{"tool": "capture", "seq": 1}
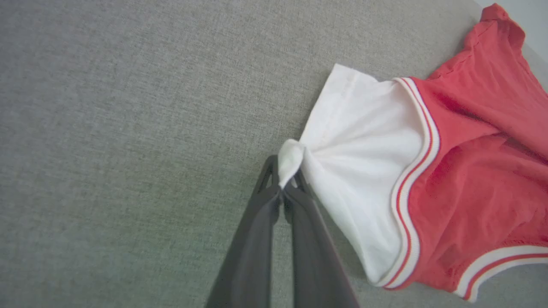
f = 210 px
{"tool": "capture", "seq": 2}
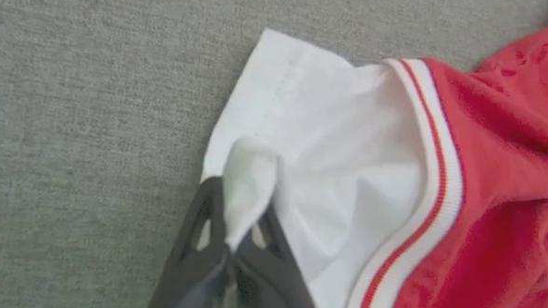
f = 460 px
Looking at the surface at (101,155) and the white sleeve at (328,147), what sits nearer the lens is the surface at (101,155).
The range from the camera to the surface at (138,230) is 13.4 cm.
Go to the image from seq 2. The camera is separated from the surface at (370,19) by 20.0 cm.
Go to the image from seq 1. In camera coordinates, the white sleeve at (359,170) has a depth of 14.1 cm.
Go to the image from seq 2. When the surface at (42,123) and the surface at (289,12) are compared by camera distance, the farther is the surface at (289,12).
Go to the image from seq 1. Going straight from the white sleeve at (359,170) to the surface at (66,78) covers 18.0 cm.
